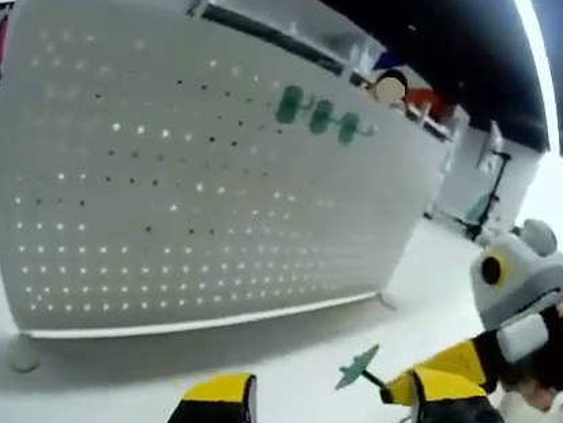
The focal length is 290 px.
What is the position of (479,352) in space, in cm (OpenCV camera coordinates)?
(9.5, 6.8, 10.5)

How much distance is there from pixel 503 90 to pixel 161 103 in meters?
4.542

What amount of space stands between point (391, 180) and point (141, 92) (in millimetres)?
412

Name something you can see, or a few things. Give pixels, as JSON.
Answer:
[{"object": "hook assembly", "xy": [359, 369]}, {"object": "white table", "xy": [82, 408]}]

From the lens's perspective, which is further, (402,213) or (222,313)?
(402,213)

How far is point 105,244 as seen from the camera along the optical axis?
27.1 cm

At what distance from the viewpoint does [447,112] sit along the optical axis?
3912 millimetres

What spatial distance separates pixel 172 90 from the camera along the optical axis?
9.81 inches

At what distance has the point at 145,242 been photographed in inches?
11.69

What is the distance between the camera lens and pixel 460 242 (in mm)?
1575

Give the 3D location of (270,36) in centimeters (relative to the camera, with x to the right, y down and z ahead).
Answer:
(-16.2, -158.8, 229.3)

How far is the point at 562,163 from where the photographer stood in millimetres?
3154

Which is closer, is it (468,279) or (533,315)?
(533,315)

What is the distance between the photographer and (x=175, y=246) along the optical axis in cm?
31.8

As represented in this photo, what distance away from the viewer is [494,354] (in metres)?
0.104

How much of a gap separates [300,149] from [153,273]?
0.233 m

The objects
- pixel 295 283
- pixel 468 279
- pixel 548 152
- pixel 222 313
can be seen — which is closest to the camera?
pixel 222 313

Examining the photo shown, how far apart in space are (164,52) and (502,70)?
408.4cm
